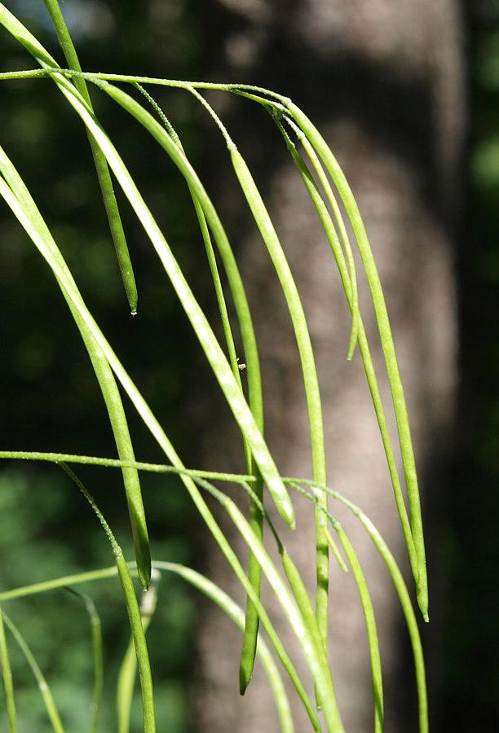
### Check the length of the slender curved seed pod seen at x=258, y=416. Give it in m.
approximately 0.080 m

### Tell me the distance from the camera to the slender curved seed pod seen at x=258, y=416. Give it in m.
approximately 0.160 m

